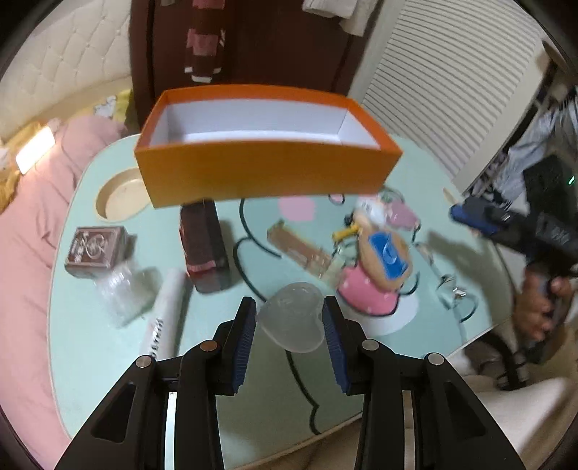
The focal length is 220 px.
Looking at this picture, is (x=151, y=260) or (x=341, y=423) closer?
(x=341, y=423)

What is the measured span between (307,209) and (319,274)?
0.070 metres

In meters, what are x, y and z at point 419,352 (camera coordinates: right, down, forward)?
(0.111, 0.091, 0.150)

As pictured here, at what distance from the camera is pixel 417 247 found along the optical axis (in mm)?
214

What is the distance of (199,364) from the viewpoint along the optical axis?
65 millimetres

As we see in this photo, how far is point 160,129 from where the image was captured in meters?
0.173

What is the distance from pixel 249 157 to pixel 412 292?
0.181 meters

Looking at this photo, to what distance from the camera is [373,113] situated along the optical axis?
2.235ft

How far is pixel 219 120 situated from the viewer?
0.225 metres

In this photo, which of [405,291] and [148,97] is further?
[148,97]

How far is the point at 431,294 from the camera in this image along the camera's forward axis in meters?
0.184

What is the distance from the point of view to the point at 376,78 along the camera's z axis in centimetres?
60.0

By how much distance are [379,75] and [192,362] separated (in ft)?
2.979

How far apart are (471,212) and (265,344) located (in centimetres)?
18.7

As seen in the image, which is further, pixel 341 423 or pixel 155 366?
pixel 341 423

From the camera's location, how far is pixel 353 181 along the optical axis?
0.206 m

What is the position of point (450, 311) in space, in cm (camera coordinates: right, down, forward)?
(16.6, 6.8, 17.8)
